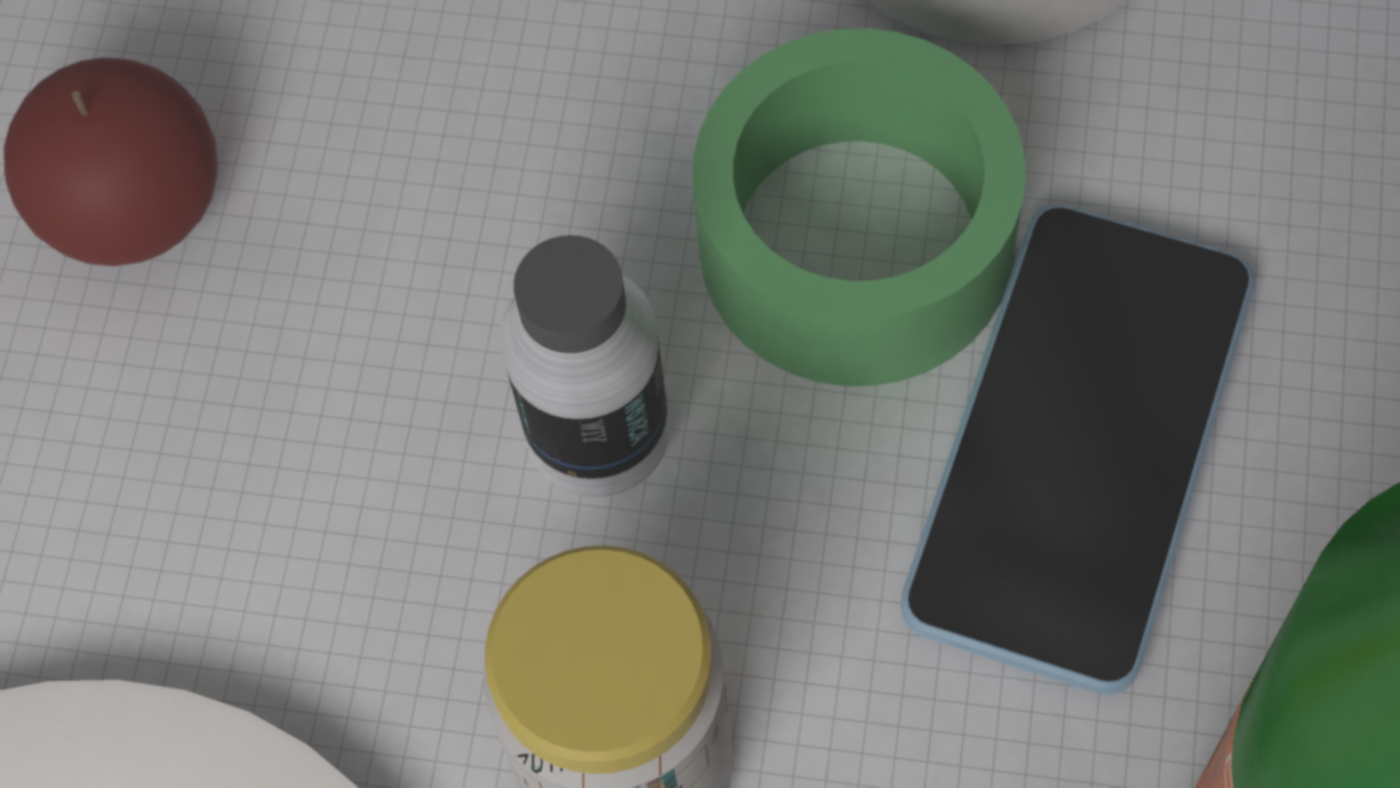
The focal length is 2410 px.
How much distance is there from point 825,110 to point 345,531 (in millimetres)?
201

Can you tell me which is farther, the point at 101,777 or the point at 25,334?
the point at 25,334

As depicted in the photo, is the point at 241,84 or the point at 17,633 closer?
the point at 17,633

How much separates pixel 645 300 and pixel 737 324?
0.07m

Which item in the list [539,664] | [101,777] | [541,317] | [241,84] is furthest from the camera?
[241,84]

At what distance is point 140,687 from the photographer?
2.301 feet

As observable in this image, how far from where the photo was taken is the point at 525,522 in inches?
28.98

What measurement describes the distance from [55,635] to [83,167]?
14.2cm

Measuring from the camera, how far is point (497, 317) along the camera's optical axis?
76.6 cm

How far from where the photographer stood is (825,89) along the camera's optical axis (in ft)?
2.48

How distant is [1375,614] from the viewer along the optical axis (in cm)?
44.8

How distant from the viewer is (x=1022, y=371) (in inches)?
29.17

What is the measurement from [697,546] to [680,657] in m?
0.13

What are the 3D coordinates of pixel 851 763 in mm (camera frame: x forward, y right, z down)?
(700, 44, 107)

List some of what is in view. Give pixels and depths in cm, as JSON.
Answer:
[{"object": "bottle", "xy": [585, 368], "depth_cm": 66.7}]

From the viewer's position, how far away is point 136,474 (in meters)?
0.75

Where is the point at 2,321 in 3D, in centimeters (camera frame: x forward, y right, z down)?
(77.3, -22.4, -2.3)

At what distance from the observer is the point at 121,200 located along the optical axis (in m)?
0.73
